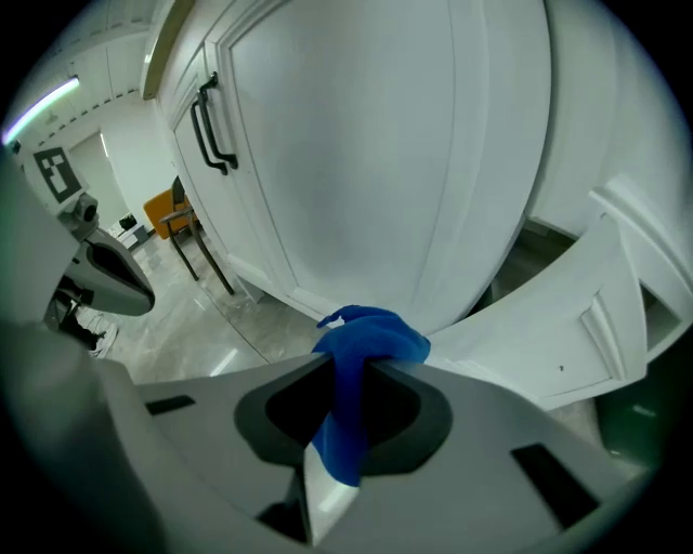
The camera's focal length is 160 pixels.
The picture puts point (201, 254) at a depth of 0.95 m.
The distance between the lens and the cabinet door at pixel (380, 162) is 0.10 m.
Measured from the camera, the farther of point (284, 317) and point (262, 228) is point (284, 317).
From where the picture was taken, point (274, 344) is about 0.48 m away.
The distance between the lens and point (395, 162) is 0.09 m.
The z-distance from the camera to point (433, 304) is 0.15 m.
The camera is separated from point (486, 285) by 0.11 m.
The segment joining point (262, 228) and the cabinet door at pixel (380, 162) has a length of 0.19 m.
